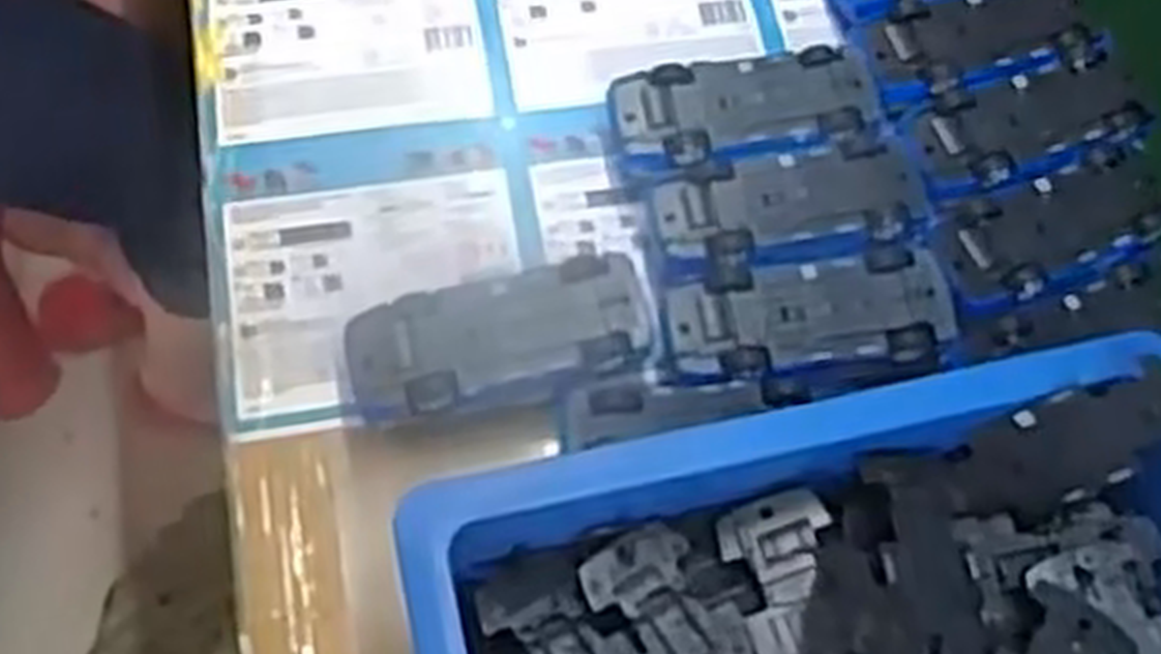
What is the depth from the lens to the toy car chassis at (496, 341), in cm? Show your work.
Edge pixels: (346, 379), (650, 312)
True size parallel to the image plane ≈ 13.5 cm
Size in the image = √((650 − 346)² + (379 − 312)²) = 311 px
Focal length ≈ 1480 px
Depth = focal length × true size / size in the image = 1480 × 13.5 / 311 = 64.2 cm
